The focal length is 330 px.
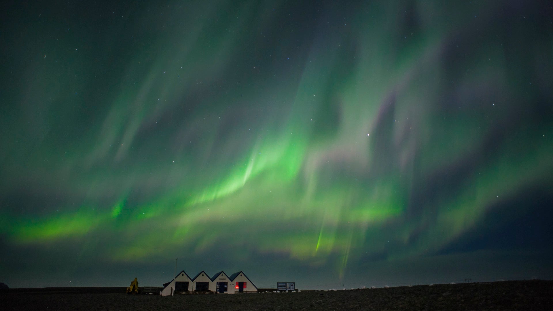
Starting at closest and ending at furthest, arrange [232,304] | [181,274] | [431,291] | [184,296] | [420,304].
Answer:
[420,304] → [431,291] → [232,304] → [184,296] → [181,274]

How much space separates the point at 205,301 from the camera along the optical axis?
42250 mm

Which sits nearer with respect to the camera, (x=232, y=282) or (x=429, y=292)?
(x=429, y=292)

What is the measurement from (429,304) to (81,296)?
64023mm

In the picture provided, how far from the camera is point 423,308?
68.7 feet

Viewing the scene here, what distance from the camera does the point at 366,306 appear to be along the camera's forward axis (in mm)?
24250

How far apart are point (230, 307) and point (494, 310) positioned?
24.4 metres

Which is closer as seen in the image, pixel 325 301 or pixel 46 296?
pixel 325 301

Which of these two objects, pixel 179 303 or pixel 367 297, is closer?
pixel 367 297

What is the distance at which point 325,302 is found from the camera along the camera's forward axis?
29578 mm

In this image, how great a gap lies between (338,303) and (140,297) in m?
42.1

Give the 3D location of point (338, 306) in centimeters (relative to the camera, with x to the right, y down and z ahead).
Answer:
(500, 1218, 2633)

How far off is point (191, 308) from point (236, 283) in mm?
39451

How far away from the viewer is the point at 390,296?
89.5 feet

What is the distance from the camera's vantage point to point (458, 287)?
26688 millimetres

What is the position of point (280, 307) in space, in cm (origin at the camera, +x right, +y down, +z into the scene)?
(41, 1394, 2997)

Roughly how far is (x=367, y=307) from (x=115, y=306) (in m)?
32.0

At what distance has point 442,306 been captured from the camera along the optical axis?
20.6 meters

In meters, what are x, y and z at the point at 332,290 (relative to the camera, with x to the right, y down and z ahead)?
(8.47, 20.52, 49.66)

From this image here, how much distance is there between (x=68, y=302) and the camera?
47.2 metres

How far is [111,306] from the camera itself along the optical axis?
40656 mm

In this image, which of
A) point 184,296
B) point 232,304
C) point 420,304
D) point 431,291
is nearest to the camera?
point 420,304

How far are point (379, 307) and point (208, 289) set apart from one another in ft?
187
